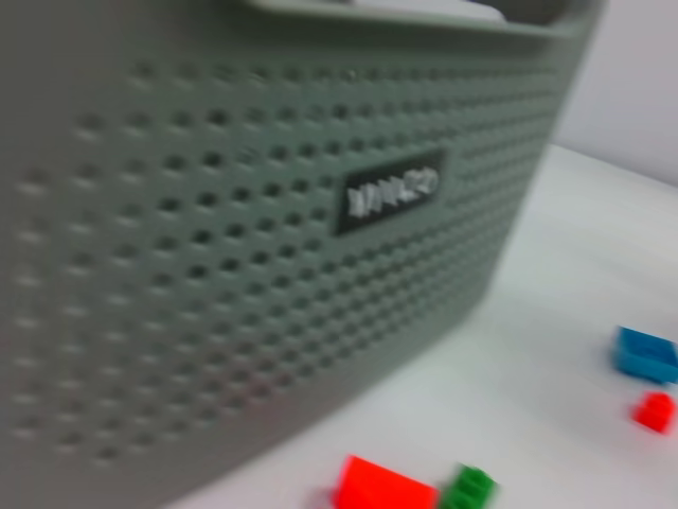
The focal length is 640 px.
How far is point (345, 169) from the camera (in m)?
0.19
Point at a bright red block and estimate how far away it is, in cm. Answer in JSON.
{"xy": [655, 413], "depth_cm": 30.3}
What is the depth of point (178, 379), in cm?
17.8
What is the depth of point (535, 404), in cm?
30.5
